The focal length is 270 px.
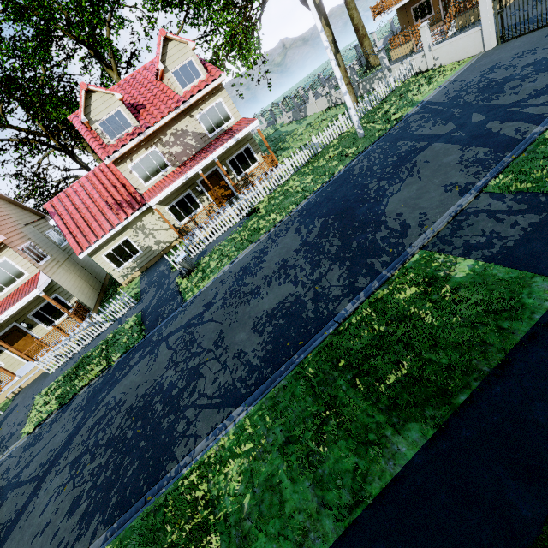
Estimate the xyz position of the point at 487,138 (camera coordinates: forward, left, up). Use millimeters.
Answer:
(8570, -6682, 4245)

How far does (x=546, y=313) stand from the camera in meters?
4.16

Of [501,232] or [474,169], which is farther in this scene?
[474,169]

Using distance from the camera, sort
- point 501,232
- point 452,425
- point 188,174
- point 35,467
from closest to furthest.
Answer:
point 452,425
point 501,232
point 35,467
point 188,174

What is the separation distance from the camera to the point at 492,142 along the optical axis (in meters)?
8.27

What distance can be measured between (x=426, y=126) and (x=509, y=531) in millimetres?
13159

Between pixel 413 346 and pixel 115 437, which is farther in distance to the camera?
pixel 115 437

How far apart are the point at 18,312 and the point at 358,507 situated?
65.6 feet

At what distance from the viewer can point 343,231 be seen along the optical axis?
30.1 ft

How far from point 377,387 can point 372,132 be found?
13.9 meters

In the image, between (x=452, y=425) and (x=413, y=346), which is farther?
(x=413, y=346)

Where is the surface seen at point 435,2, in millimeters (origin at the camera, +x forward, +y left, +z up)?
(23250, -13696, 23068)

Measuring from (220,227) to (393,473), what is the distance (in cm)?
1393

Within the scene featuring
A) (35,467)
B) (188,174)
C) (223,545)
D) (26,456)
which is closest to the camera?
(223,545)

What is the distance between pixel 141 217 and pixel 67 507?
1484 centimetres

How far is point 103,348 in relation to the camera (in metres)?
12.8

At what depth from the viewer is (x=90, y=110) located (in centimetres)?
1445

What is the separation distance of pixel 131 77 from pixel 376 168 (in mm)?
16831

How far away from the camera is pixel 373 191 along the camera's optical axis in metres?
10.0

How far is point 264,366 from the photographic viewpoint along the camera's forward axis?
6711mm

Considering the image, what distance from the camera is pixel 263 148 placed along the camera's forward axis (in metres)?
29.3

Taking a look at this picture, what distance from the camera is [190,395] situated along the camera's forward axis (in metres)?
7.41

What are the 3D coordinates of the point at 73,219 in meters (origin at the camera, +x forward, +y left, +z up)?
(17.38, 12.73, 3.45)
